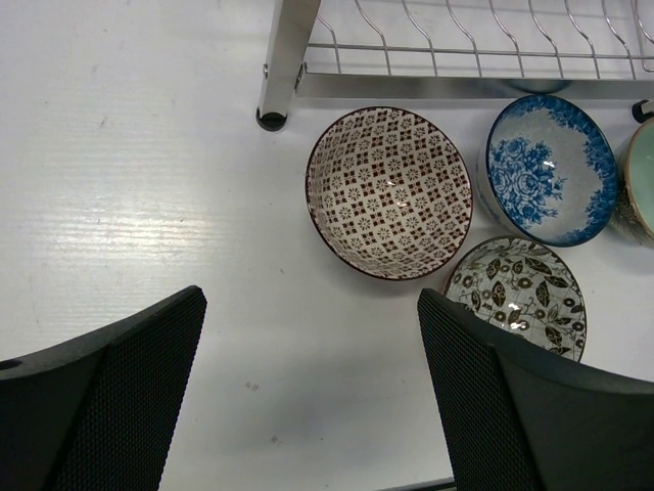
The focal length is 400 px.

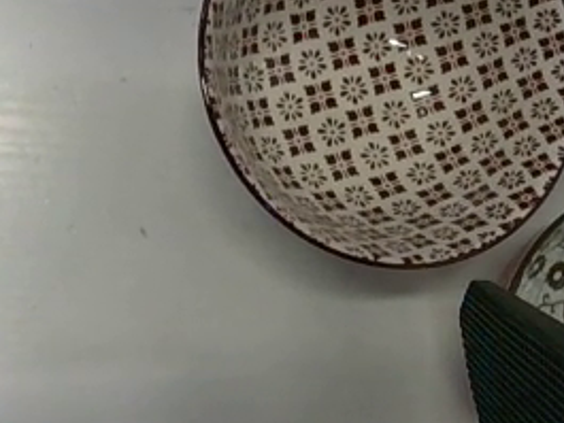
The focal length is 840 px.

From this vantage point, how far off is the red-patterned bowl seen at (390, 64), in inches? 11.1 inches
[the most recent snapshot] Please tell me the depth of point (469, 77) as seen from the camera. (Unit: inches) 10.8 inches
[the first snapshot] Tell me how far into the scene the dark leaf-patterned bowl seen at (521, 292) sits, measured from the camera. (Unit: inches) 12.5 inches
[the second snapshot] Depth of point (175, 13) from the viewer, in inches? 11.0 inches
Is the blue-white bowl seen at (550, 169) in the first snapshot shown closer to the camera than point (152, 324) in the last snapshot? no
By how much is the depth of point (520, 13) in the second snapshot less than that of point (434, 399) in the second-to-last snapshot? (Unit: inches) 2.1 inches
